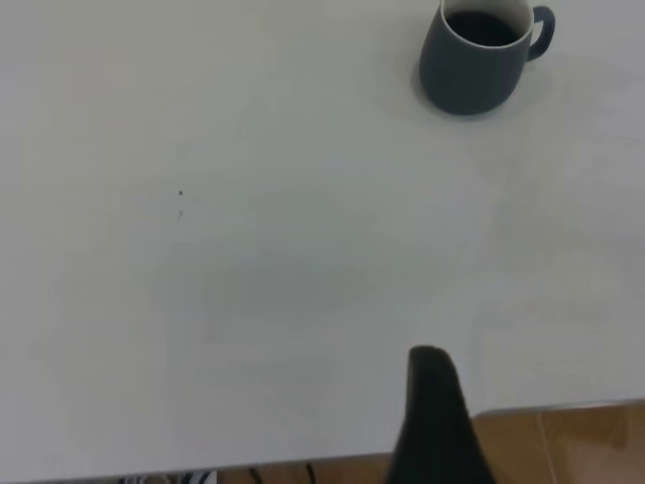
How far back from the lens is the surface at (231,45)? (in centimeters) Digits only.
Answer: 62.7
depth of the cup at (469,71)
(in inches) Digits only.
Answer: 20.9
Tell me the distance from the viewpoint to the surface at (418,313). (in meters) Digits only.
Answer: 0.504
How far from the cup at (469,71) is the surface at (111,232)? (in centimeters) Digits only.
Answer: 33.6
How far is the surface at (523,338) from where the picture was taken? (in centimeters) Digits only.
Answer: 49.6
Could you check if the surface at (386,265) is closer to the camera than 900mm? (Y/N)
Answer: Y
